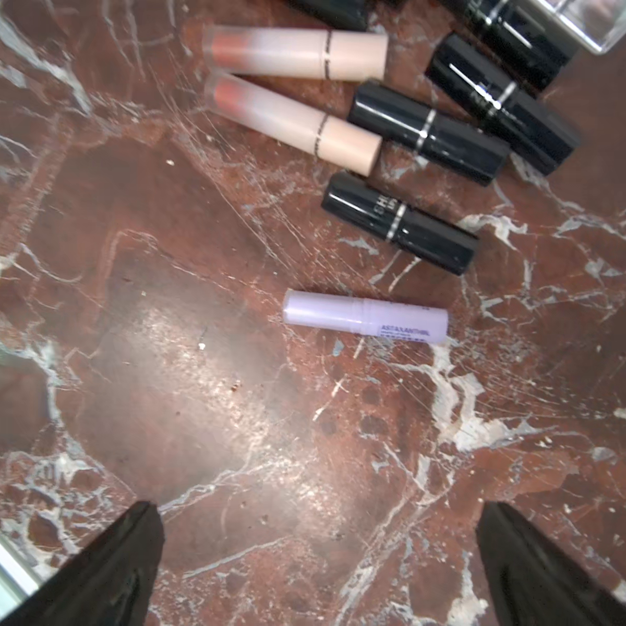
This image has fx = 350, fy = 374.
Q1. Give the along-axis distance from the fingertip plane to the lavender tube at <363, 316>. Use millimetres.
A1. ~94 millimetres.

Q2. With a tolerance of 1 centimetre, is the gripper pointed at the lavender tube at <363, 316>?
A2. No.

